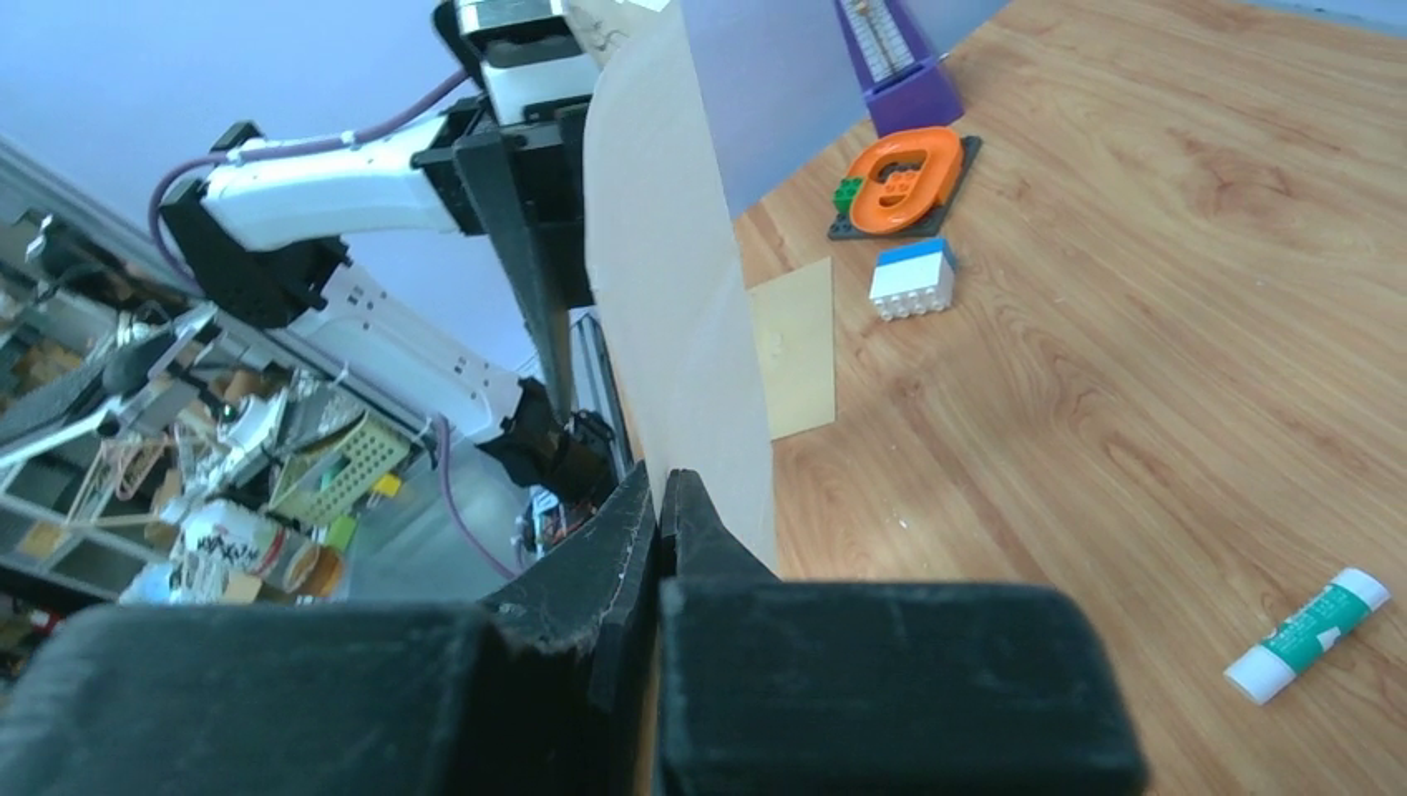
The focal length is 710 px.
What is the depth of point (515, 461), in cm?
68.8
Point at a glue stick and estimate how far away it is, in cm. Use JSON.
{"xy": [1306, 634], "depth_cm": 34.6}
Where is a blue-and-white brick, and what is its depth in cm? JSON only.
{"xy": [915, 277], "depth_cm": 62.5}
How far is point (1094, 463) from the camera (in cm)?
47.3
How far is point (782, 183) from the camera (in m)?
0.905
